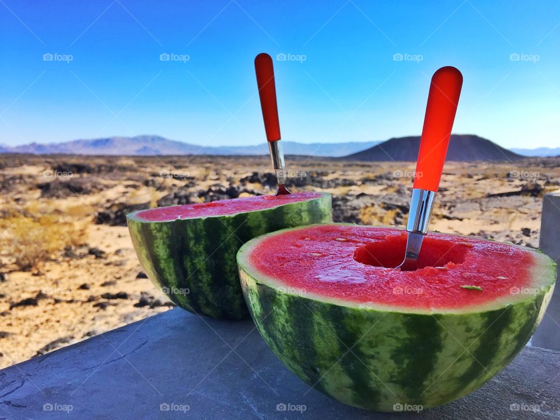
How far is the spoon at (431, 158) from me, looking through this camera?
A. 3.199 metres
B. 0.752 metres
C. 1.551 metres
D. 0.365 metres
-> D.
